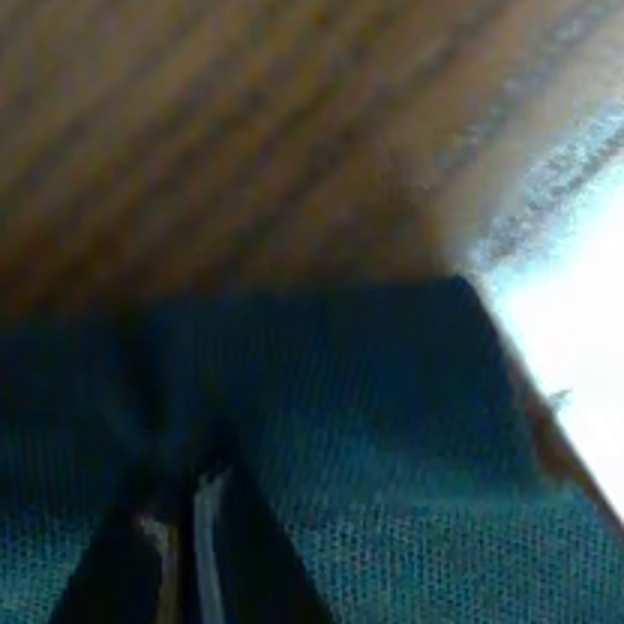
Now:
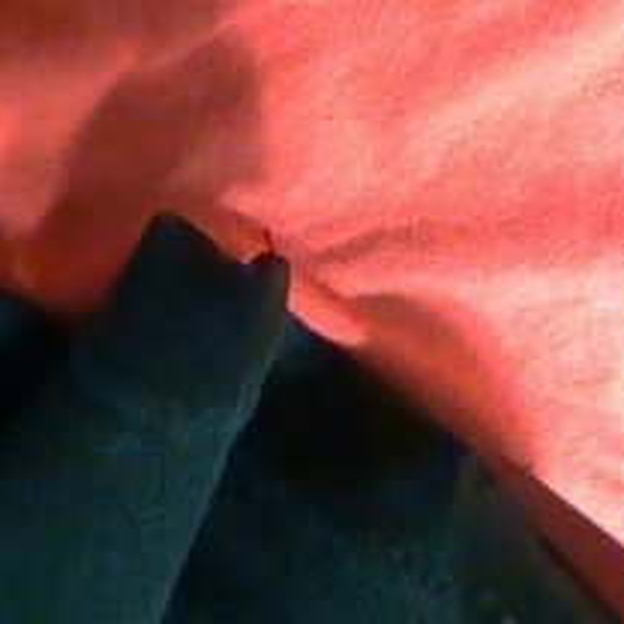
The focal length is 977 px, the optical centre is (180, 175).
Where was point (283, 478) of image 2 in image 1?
out of view
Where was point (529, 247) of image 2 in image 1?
out of view
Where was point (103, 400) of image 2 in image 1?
out of view
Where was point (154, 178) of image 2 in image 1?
out of view
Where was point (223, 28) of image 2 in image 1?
out of view
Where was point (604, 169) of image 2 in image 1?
out of view
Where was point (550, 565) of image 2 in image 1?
on the gripper
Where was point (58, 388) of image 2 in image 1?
out of view
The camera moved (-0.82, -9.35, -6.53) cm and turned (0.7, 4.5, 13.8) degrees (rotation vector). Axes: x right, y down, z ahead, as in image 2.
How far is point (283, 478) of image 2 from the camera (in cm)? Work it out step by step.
In image 1: out of view, so can't triangulate
Estimated depth ≈ 12.5 cm
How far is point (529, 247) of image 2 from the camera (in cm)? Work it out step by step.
In image 1: out of view, so can't triangulate
Estimated depth ≈ 12.5 cm
